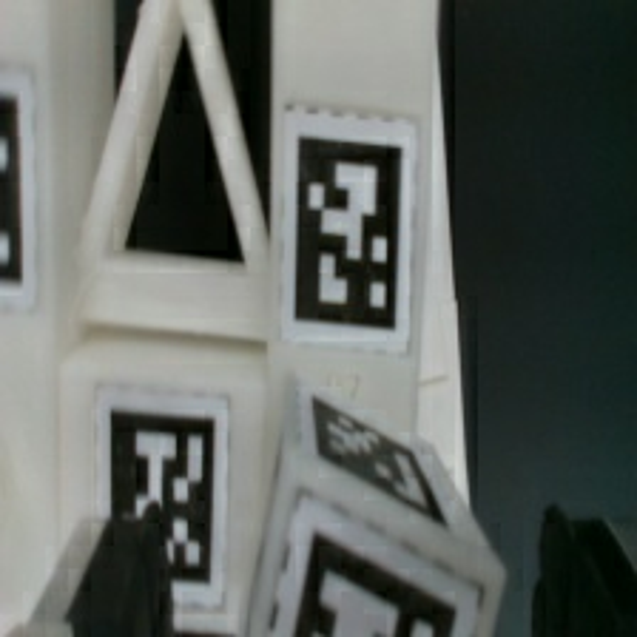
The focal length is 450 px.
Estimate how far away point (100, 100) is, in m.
0.101
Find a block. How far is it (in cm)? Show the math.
Pixel: (368, 533)
Edge pixels: (271, 509), (486, 548)
Apparent size = sqrt((486 - 271)^2 + (548 - 509)^2) = 219 px
Actual size ≈ 2.9 cm
Depth = focal length * actual size / apparent size = 450 * 2.9 / 219 = 6.0 cm
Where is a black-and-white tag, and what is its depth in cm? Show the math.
Pixel: (348, 180)
Edge pixels: (285, 228), (410, 232)
Apparent size = sqrt((410 - 285)^2 + (232 - 228)^2) = 125 px
Actual size ≈ 2.4 cm
Depth = focal length * actual size / apparent size = 450 * 2.4 / 125 = 8.6 cm
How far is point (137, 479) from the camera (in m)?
0.089
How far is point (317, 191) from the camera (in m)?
0.086
